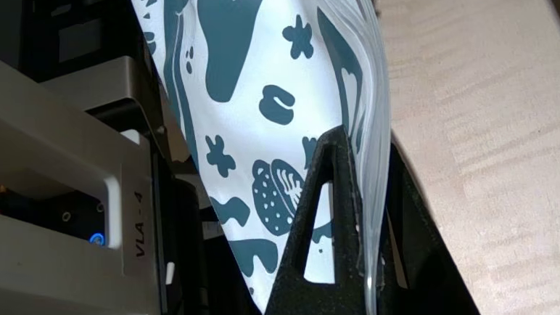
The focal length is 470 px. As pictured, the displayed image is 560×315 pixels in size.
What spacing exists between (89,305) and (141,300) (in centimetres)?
6.3

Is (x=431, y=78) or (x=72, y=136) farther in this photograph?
(x=72, y=136)

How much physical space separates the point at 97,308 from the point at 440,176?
26.0 cm

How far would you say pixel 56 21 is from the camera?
0.573 m

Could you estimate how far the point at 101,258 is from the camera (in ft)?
1.186

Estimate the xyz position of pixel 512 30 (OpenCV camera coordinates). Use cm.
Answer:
(13.6, -7.4, 26.3)

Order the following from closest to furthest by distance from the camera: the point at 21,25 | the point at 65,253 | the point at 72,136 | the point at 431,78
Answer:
the point at 431,78 → the point at 65,253 → the point at 72,136 → the point at 21,25

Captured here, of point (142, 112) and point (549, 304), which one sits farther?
point (142, 112)

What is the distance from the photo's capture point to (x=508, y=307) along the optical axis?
0.217 m

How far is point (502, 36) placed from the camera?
264 millimetres

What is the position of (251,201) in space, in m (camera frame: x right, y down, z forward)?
(-0.009, 0.014, 0.151)

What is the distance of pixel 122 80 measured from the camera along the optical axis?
491mm

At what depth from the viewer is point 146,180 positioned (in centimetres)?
45.8

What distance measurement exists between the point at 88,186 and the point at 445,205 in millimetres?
302

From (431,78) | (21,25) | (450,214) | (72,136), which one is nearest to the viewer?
(450,214)

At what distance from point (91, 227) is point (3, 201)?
0.264 ft

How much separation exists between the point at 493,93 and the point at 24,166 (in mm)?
331

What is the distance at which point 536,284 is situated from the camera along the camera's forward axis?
21.6 centimetres

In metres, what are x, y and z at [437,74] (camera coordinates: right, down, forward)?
(0.094, -0.049, 0.271)

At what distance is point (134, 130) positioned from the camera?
1.551 ft

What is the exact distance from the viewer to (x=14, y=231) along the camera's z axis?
0.288 metres

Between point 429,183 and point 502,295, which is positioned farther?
point 429,183
